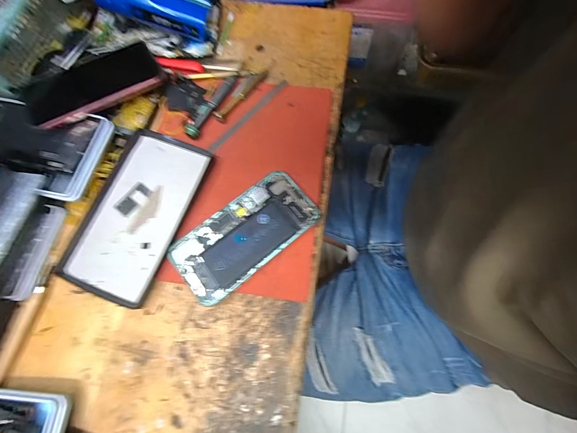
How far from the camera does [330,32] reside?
15.05 inches

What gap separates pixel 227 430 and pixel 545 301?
29.5 centimetres

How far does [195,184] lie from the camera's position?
310mm

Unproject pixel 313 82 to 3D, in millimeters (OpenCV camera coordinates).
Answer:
(32, -171, 361)

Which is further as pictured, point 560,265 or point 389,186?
point 389,186

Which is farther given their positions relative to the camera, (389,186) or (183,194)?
(389,186)

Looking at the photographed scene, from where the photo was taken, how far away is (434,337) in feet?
1.336

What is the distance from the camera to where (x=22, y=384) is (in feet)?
0.857

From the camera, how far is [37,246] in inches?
11.35

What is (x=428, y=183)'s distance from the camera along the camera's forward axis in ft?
1.249

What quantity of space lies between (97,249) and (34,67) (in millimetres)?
256

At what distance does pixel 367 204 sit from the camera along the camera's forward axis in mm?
486

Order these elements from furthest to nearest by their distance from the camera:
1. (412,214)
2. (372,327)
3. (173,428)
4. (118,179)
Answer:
(372,327)
(412,214)
(118,179)
(173,428)

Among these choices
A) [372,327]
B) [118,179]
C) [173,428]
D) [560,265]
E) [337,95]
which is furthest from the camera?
[372,327]

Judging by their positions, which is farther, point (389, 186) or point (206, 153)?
point (389, 186)

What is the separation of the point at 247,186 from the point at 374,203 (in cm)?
25.4

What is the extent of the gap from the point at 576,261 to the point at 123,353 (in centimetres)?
38.4

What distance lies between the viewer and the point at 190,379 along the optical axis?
0.263 m

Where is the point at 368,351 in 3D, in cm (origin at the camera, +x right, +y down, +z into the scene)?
(12.0, 20.2, 42.3)

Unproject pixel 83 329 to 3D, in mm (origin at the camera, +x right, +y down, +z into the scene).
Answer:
(-202, 111, 278)

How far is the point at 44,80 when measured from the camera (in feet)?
1.066

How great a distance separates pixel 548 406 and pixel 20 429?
552mm

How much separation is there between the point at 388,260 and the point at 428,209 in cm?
12.0
